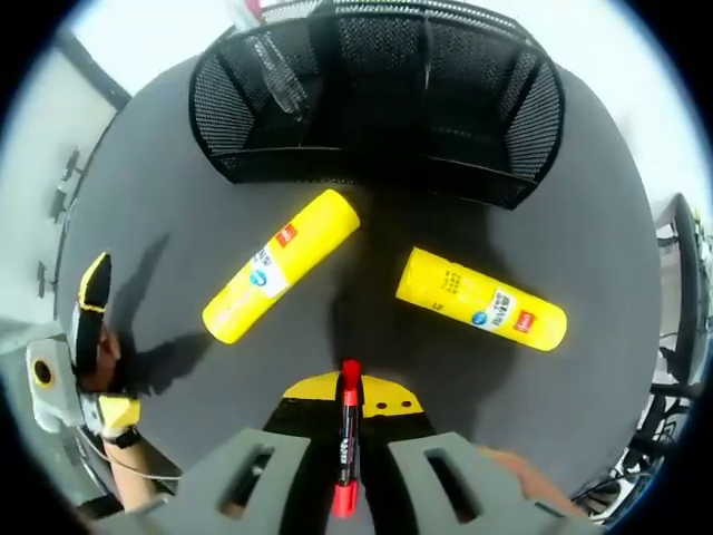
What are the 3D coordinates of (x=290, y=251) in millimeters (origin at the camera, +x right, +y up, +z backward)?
(-32, 8, -117)

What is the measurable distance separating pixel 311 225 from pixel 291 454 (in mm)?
100

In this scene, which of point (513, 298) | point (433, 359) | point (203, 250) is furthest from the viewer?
point (203, 250)

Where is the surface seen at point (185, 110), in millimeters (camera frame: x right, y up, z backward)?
(-233, 217, -211)

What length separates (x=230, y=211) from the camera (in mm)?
159

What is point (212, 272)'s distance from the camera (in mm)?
150

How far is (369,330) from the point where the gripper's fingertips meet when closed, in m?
0.019

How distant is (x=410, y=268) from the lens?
0.346ft

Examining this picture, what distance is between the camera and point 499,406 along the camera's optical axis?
110 mm

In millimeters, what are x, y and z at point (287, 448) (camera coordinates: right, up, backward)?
(-18, -51, -50)

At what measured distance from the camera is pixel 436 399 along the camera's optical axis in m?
0.117

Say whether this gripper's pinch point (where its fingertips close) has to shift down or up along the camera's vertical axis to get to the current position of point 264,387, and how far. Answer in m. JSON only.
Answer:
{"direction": "down", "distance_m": 0.022}

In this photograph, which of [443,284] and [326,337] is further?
[326,337]

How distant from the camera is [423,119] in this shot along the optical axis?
153 millimetres

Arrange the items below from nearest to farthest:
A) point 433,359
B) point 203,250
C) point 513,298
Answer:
point 513,298, point 433,359, point 203,250

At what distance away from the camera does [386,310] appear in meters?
0.132

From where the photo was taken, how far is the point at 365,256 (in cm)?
14.0

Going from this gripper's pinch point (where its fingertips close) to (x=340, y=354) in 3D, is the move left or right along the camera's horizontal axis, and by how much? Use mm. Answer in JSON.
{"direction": "left", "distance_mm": 19}

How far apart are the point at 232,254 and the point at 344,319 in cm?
9.1

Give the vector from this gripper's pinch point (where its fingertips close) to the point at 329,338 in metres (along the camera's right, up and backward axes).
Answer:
(-0.025, 0.014, -0.005)

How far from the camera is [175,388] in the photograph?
0.134 m

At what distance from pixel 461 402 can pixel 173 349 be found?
213 mm

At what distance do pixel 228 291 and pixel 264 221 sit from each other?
5.7 cm

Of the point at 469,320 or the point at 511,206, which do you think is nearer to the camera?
the point at 469,320

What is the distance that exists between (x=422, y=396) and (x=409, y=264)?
7.9 cm

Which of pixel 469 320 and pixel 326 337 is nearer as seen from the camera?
pixel 469 320

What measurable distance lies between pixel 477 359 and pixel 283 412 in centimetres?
11.1
